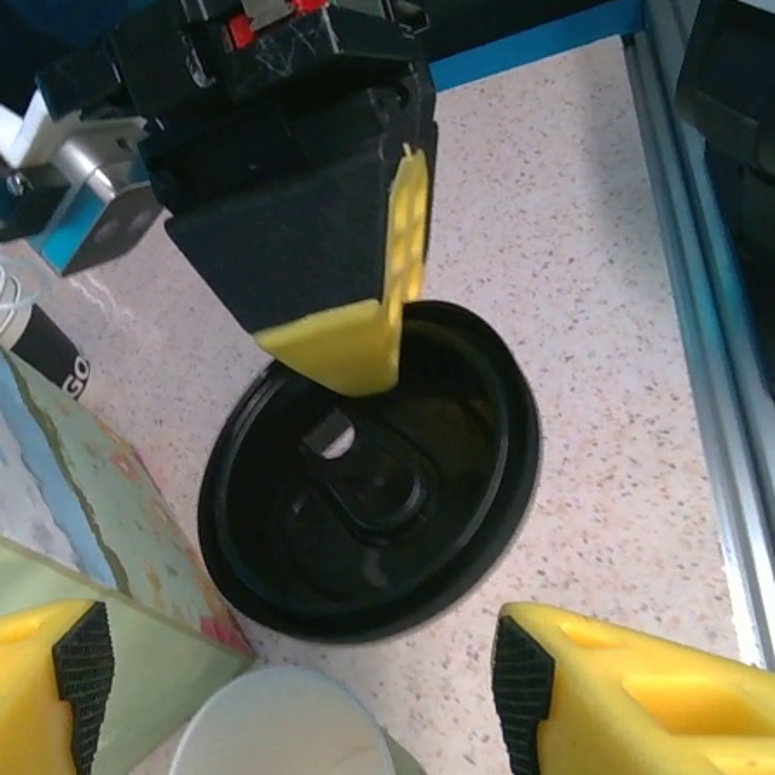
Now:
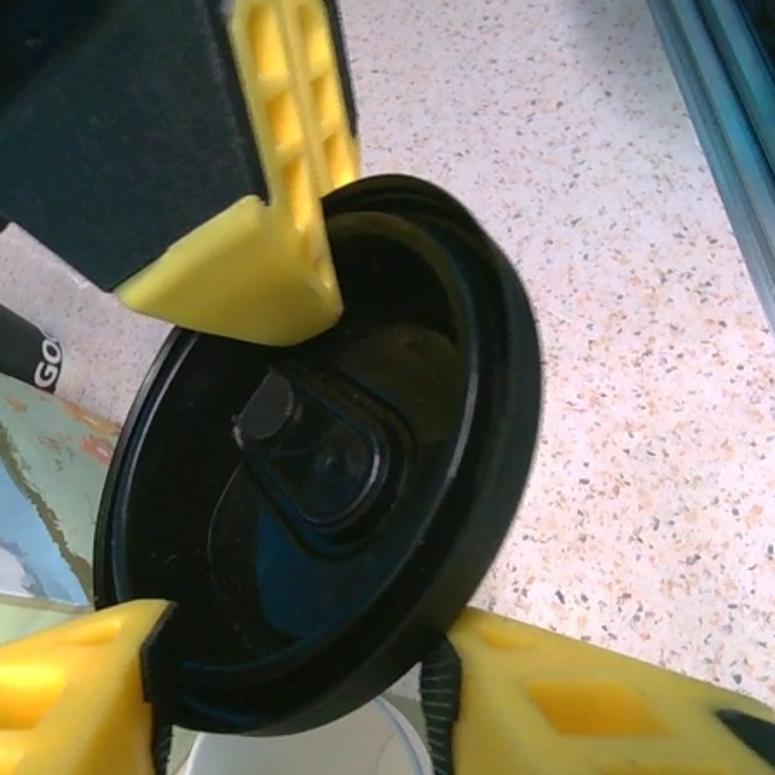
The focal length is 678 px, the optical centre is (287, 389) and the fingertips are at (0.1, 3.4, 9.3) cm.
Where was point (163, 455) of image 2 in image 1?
[251, 453]
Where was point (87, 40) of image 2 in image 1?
[298, 182]
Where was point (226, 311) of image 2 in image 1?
[325, 365]
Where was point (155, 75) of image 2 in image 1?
[337, 215]
